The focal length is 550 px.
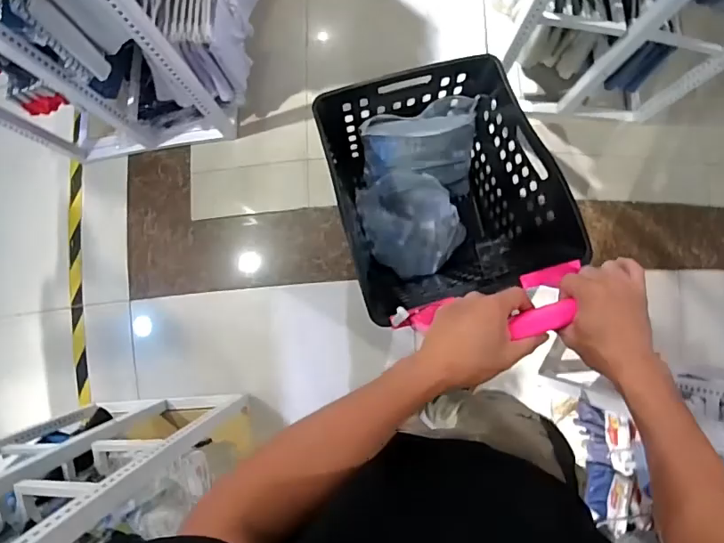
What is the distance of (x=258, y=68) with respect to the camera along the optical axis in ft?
5.14

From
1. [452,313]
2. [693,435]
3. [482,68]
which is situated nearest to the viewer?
[693,435]

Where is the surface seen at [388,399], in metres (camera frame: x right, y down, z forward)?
(0.022, 0.105, 0.442)

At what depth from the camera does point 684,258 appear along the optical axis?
1575mm

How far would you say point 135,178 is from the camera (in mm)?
1663

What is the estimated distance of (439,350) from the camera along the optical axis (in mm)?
472

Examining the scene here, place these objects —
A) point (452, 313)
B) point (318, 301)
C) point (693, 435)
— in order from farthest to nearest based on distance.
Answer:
point (318, 301) → point (452, 313) → point (693, 435)

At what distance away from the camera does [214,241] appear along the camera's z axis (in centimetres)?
161.7

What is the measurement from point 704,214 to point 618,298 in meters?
1.41

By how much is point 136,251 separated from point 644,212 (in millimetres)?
1593

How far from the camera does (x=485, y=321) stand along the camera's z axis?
486mm

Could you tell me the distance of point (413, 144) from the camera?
1.27m

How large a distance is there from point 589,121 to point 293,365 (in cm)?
117.5

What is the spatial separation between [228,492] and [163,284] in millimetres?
1330

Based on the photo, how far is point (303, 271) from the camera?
5.285 feet

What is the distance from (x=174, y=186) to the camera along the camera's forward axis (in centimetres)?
163.5

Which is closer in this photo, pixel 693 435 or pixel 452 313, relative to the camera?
pixel 693 435

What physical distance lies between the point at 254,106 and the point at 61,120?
0.79m

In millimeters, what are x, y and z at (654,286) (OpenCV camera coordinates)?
(951, 17, 1612)

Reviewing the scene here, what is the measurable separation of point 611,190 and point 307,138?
3.128 ft

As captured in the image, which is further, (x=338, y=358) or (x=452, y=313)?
(x=338, y=358)

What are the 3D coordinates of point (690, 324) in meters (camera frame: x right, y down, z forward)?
(1.072, 0.136, 1.555)

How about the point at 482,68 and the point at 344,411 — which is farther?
the point at 482,68
